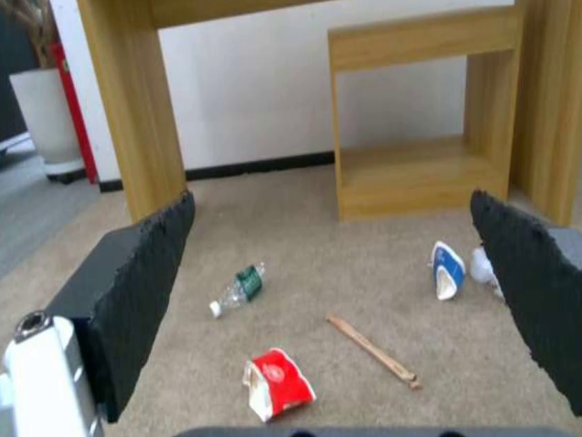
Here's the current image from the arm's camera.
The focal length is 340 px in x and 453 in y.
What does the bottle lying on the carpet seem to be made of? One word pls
Plastic
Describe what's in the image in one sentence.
A gripper's two dark fingers frame a carpeted floor littered with a plastic bottle, a stick and crumpled red and blue cups, with wooden furniture behind.
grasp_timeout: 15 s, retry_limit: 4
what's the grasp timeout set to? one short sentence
The grasp timeout is set to 15 s.
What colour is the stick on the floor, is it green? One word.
Brown
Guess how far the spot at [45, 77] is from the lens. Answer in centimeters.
182.9 cm
